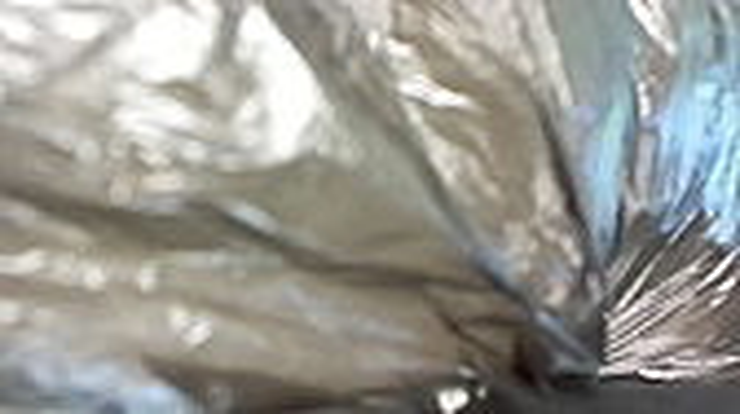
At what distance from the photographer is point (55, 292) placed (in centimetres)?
11.7

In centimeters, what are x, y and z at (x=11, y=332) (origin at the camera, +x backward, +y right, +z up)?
(-11.7, -10.5, -3.7)

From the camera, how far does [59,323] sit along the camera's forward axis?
4.59 inches

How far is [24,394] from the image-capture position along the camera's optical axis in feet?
0.382

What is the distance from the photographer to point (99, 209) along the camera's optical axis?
0.395 feet

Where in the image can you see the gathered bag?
(297, 209)

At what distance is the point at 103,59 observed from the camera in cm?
11.8

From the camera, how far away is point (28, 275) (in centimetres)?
11.4

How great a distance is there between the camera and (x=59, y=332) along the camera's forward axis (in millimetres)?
117

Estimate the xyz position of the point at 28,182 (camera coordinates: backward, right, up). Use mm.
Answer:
(-113, -97, 7)

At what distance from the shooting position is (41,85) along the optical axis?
0.112m
